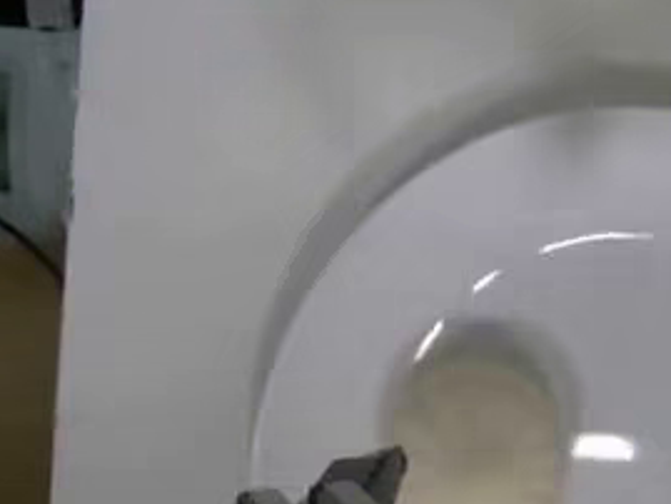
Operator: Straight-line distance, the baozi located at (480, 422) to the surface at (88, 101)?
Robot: ~8.5 in
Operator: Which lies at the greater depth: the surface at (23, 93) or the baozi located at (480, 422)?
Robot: the surface at (23, 93)
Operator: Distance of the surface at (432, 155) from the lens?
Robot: ~14.3 in
